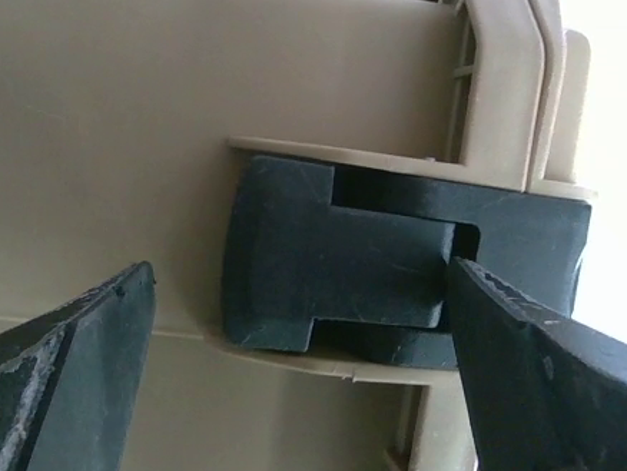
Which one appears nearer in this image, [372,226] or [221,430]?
[372,226]

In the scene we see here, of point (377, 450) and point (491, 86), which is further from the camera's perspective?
point (377, 450)

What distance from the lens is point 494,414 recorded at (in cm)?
11.4

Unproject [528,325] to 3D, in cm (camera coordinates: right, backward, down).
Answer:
(3.8, -9.9, 1.6)

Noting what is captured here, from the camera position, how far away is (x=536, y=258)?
0.15 m

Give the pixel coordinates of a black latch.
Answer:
[355, 268]

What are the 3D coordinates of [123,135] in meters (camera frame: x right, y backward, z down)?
(-0.052, -0.153, -0.028)

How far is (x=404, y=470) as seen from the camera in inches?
6.38

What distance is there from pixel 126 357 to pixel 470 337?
3.06 inches

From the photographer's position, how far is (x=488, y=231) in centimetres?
14.9

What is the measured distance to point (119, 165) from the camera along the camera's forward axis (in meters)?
0.15

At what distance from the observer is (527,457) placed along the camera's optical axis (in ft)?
0.32

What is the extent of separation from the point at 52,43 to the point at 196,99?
4.2cm

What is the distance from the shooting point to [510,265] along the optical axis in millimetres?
151

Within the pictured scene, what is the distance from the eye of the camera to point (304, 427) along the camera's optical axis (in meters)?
0.17

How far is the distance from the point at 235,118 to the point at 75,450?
9.2 centimetres

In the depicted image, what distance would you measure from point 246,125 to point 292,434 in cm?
9.1
